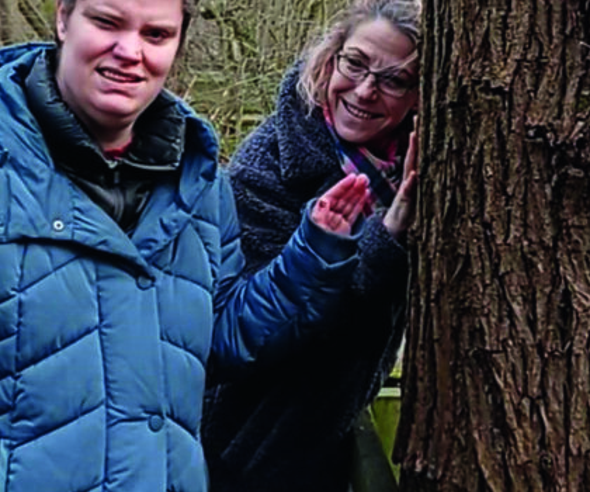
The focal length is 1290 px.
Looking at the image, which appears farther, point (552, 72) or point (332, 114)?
point (332, 114)

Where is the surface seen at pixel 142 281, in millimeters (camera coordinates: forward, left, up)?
(2032, 239, -56)

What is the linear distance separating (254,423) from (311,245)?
476 millimetres

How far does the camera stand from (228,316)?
2374mm

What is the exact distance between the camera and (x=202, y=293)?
2.15 metres

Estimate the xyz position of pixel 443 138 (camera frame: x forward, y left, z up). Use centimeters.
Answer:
(211, -24, 18)

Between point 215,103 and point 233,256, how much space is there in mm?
7088

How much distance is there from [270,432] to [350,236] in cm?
50

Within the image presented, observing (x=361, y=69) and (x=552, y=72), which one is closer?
(x=552, y=72)

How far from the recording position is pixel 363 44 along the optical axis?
2505mm

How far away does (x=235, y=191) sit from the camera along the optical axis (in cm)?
265

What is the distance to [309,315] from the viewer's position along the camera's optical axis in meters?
2.35

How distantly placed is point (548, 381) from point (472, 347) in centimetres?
14

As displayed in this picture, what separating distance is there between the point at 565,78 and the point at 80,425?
2.91ft

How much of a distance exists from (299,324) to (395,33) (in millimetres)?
594

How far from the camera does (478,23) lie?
79.1 inches

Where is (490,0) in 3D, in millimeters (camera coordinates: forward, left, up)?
(1984, -301, 376)

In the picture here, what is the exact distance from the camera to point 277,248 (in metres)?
2.59

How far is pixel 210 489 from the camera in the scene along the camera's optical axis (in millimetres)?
2720

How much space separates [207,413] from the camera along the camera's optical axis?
2709 mm
